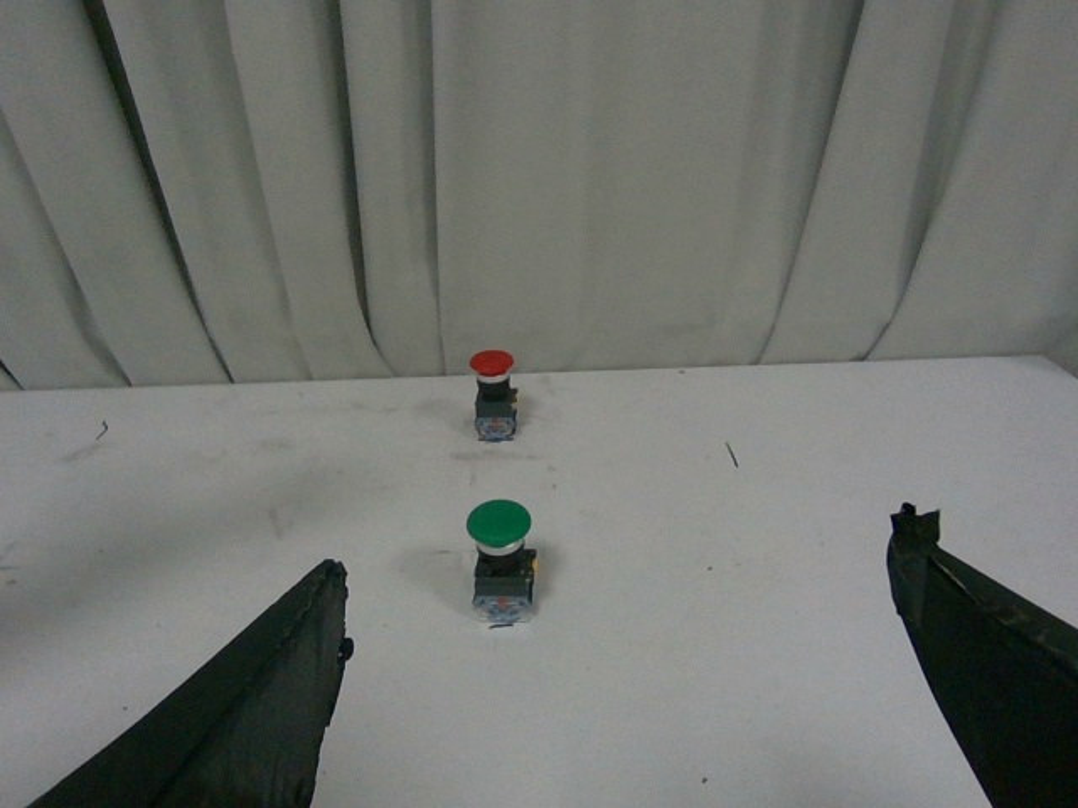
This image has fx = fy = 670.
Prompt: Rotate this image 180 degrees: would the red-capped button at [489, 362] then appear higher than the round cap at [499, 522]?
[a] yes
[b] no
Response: b

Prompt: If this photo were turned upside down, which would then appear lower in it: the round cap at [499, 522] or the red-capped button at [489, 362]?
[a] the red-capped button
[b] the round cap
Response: a

